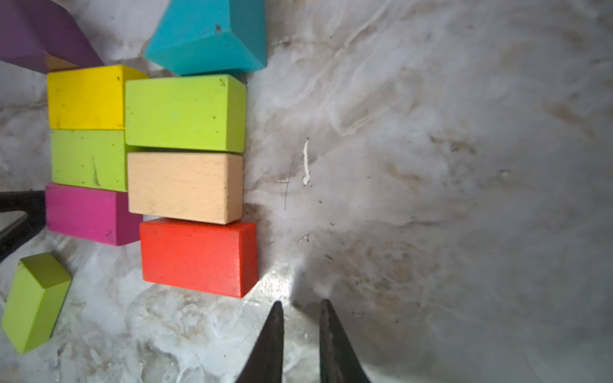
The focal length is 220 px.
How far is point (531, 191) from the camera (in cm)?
7.5
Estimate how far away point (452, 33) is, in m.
0.08
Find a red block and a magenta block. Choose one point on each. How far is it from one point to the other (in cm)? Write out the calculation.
Red block: at (196, 256), depth ≈ 10.0 cm
Magenta block: at (90, 214), depth ≈ 11.9 cm
Difference in the image plane ≈ 7.1 cm
Depth difference = 11.9 − 10.0 = 1.9 cm
Distance = √(difference in the image plane² + depth difference²) = √(7.1² + 1.9²) = 7.3 cm
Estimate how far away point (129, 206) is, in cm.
11.1
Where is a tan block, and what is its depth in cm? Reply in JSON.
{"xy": [179, 185], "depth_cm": 10.1}
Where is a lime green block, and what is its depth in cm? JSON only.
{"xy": [184, 112], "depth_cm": 9.6}
